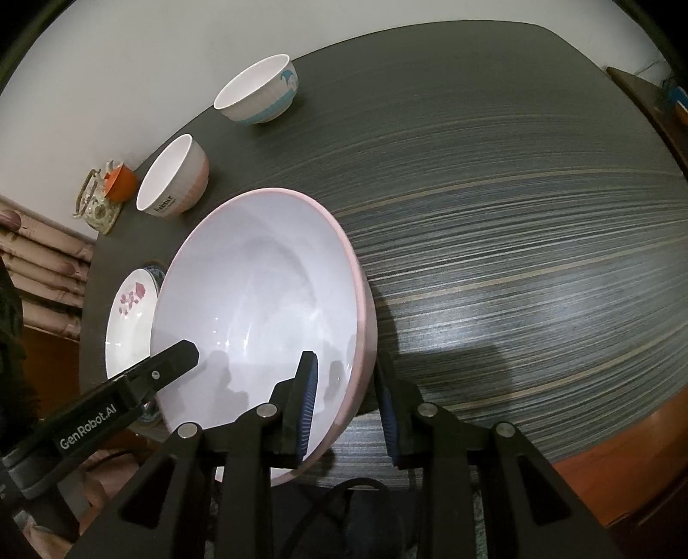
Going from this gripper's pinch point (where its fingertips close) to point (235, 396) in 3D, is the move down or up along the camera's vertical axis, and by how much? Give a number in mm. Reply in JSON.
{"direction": "down", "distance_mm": 38}

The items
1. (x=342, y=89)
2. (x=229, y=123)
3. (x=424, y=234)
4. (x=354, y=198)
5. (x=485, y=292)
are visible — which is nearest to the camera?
(x=485, y=292)

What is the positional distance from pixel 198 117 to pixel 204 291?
484mm

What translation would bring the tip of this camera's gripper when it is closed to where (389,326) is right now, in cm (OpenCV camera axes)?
(2.8, -1.4, 4.5)

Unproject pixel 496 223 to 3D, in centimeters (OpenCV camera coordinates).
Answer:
(10.9, -4.9, 16.6)

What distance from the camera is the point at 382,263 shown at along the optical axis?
0.612 feet

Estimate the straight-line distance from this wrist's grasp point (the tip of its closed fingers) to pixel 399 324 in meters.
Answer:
0.056

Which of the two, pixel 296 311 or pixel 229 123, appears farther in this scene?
pixel 229 123

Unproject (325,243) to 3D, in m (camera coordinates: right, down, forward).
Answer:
(-0.010, -0.025, 0.135)

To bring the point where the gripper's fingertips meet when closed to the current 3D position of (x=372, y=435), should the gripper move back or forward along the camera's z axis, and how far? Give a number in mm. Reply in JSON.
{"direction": "forward", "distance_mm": 27}

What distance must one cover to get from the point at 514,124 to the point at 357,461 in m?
0.318

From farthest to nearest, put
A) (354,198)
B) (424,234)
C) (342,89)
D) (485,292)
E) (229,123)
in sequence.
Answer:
1. (229,123)
2. (342,89)
3. (354,198)
4. (424,234)
5. (485,292)

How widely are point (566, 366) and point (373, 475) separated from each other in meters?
0.152

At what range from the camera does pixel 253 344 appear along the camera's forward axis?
18.2cm

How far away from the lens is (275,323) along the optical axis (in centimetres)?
18.1

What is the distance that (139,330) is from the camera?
0.258 metres

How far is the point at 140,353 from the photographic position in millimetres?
249

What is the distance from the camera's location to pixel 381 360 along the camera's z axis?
0.341 ft

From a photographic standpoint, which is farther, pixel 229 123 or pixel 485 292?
pixel 229 123

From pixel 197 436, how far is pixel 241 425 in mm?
15

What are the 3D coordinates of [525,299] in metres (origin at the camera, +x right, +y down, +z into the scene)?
(0.120, 0.005, 0.147)

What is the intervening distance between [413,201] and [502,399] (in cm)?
15.6

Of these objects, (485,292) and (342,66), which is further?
(342,66)

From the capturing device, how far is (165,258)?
11.58 inches

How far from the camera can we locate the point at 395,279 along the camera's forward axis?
0.179 metres

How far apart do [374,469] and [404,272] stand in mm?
139

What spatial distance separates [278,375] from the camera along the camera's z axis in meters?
0.170
